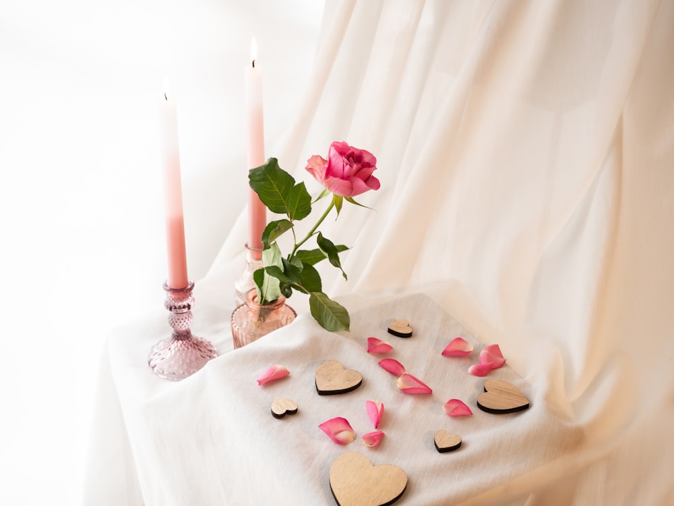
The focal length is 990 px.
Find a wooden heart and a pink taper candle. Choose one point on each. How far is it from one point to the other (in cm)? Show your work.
Wooden heart: pixel (501, 398), depth ≈ 102.5 cm
Pink taper candle: pixel (255, 145), depth ≈ 111.7 cm
Gap across the image ≈ 37.6 cm
Depth gap = 111.7 - 102.5 = 9.2 cm
Distance = √(gap across the image² + depth gap²) = √(37.6² + 9.2²) = 38.7 cm
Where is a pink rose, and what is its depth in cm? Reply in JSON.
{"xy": [345, 170], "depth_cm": 101.8}
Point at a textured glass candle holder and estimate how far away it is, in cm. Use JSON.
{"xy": [180, 340], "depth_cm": 117.6}
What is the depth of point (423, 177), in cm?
120.9
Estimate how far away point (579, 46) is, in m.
1.097
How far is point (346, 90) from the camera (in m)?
1.375
